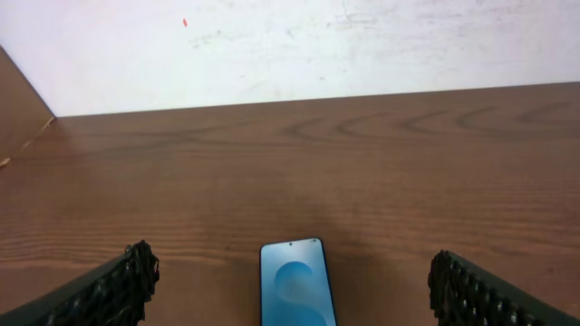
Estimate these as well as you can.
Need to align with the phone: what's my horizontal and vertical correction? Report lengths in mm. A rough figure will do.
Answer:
right: 5 mm, down: 187 mm
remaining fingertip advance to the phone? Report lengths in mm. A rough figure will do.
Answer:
roughly 132 mm
